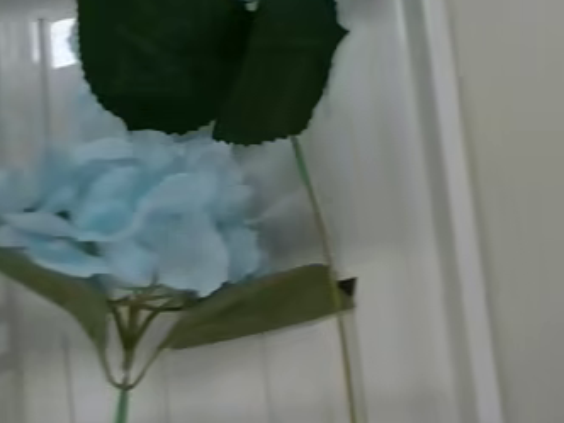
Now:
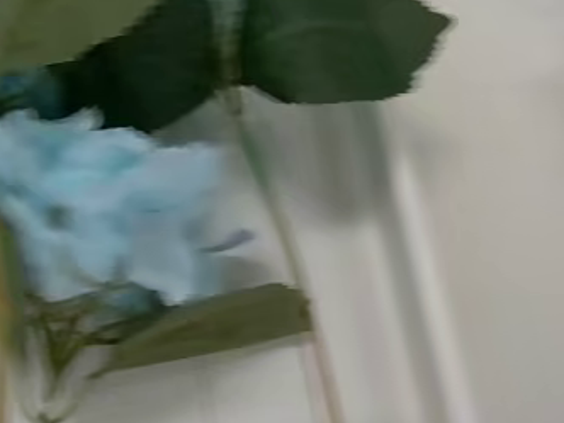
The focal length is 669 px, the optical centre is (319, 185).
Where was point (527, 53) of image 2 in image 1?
out of view
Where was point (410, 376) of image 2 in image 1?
[448, 353]
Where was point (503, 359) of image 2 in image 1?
[544, 340]
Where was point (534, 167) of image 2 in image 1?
out of view
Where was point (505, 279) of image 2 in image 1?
[556, 265]
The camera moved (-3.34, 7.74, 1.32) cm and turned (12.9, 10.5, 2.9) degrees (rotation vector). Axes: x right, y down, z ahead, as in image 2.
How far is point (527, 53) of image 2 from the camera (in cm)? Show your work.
In image 1: out of view, so can't triangulate
Depth ≈ 43.2 cm
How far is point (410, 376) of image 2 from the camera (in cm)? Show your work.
In image 1: (448, 353)
Lens distortion: small
Corrected for the turn = (448, 353) rotated by (-12.9, -10.5, -2.9) degrees = (342, 516)
Disparity in y = 516 − 376 = 140 px
Pixels from centre = 516 − 185 = 331 px
Depth = (focal length × move down − pixels from centre × move ahead) / disparity = (669 × 7.74 − 331 × 1.32) / 140 = (5178.06 − 436.92) / 140 = 4741.14 / 140 = 33.9 cm
